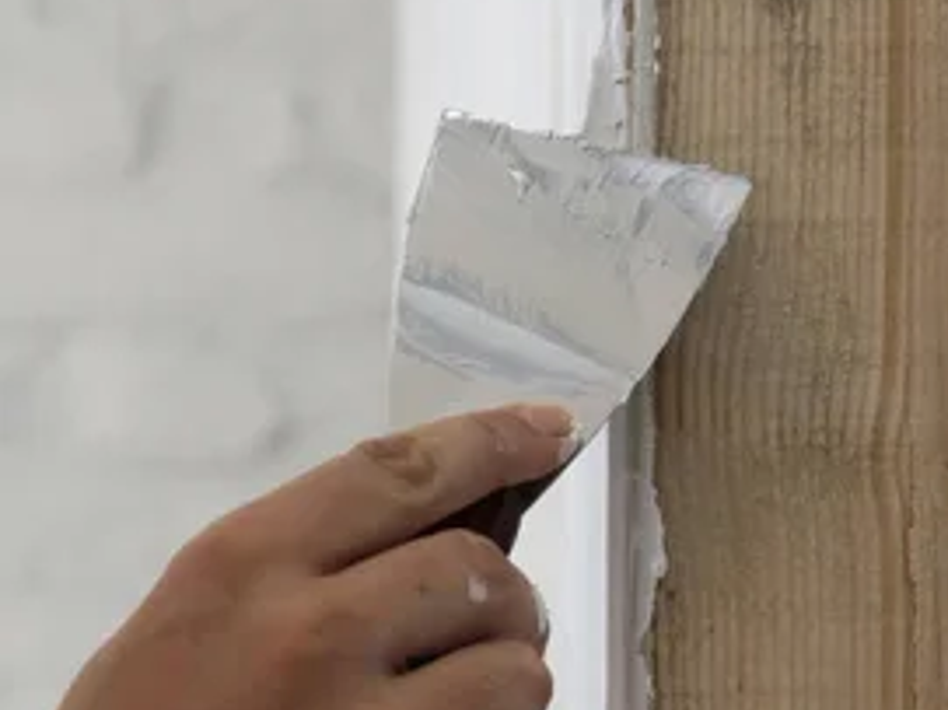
the putty knife camera distance = 77.0 cm
the putty knife_width = 6.9 cm
